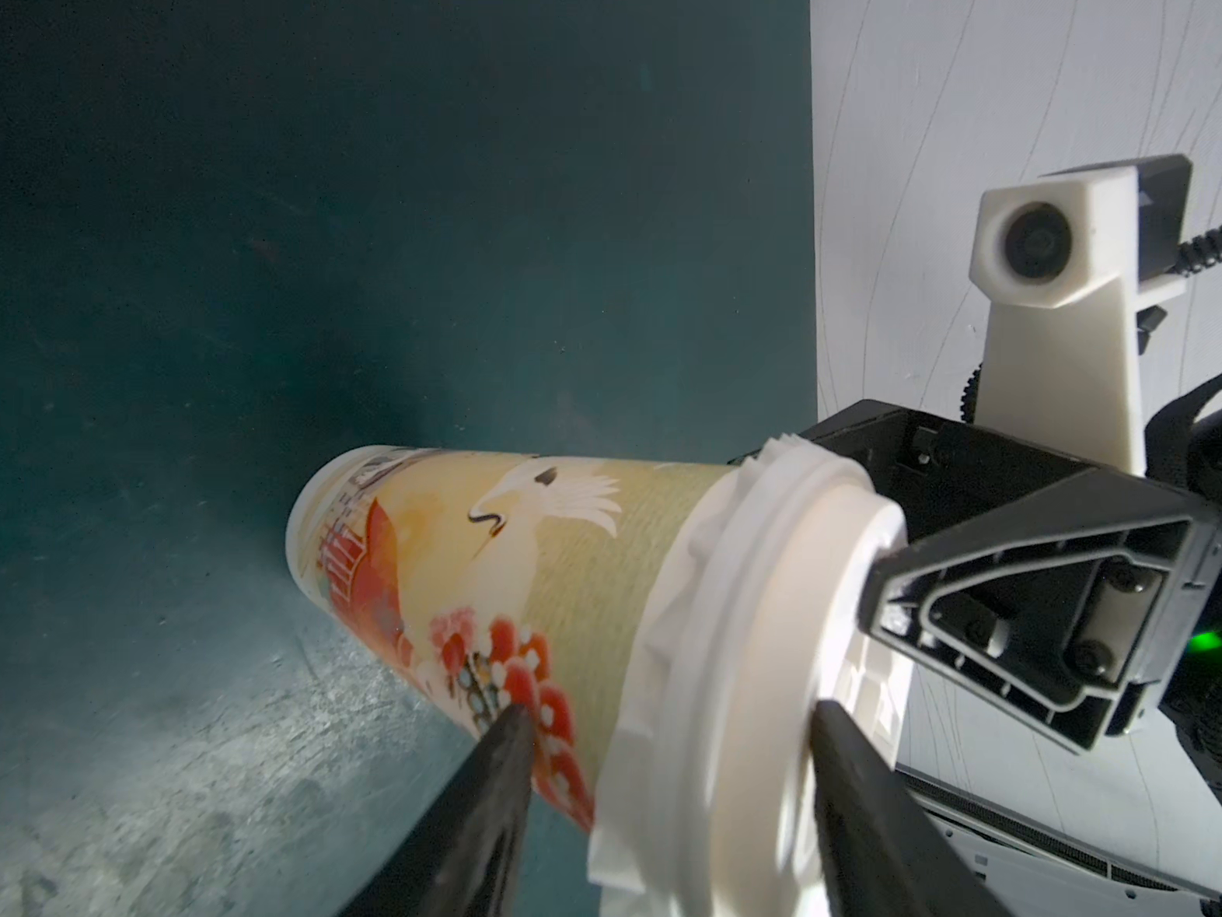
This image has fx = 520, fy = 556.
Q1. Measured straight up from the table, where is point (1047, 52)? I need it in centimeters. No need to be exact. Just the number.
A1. 19

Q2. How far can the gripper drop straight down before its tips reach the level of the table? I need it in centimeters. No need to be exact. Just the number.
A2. 15

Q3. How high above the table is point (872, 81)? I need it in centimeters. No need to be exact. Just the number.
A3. 4

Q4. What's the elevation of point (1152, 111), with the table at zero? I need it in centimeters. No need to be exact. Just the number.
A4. 26

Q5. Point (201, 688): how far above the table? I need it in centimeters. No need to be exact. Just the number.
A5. 0

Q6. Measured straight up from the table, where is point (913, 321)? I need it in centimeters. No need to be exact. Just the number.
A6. 9

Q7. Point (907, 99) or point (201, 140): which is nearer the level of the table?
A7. point (201, 140)

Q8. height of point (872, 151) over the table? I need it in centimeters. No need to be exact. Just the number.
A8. 4

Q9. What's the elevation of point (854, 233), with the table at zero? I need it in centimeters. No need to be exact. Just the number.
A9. 3

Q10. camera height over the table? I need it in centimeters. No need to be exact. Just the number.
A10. 20

